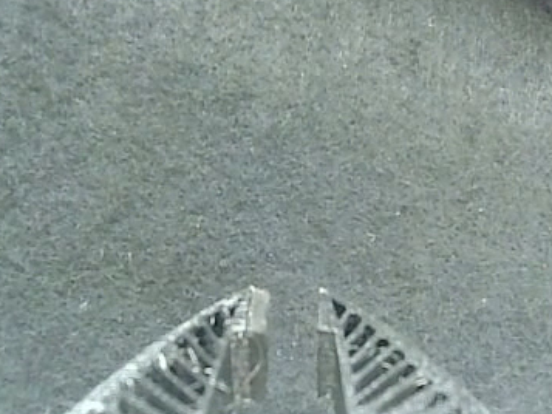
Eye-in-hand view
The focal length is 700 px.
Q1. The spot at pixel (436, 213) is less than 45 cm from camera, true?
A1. Yes

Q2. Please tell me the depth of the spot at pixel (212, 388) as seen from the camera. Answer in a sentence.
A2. From the lens, the spot at pixel (212, 388) is about 10.6 cm away.

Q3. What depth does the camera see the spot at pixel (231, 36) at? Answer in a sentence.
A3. The spot at pixel (231, 36) lies at roughly 19.3 cm from the camera.

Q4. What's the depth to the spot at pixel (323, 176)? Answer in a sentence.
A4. The z-distance from the camera to the spot at pixel (323, 176) is 18.5 cm.

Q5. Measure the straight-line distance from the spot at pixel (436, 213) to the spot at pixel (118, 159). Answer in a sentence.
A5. Between the spot at pixel (436, 213) and the spot at pixel (118, 159), the distance is 8.5 cm.

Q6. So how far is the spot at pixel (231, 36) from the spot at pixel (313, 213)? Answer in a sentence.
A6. The vector from the spot at pixel (231, 36) to the spot at pixel (313, 213) has a length of 5.4 cm.

